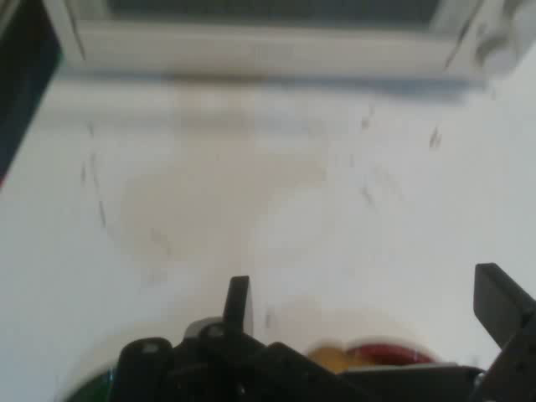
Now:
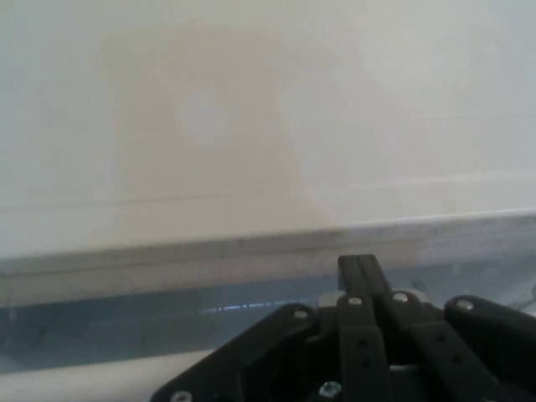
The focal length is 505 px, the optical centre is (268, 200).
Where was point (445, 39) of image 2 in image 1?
out of view
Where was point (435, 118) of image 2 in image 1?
out of view
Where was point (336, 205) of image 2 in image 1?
out of view
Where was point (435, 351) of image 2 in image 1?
on the gripper
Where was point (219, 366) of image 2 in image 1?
on the gripper
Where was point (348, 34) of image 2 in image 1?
out of view
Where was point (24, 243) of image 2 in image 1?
out of view
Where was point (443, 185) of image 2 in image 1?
out of view
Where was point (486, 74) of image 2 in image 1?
out of view
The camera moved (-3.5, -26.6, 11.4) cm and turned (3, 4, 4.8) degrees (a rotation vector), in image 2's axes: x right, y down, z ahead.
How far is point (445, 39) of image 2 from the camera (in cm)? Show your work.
In image 1: out of view, so can't triangulate
Depth by eye: about 28.0 cm
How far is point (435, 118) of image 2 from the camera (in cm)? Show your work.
In image 1: out of view, so can't triangulate
Depth by eye: about 25.2 cm
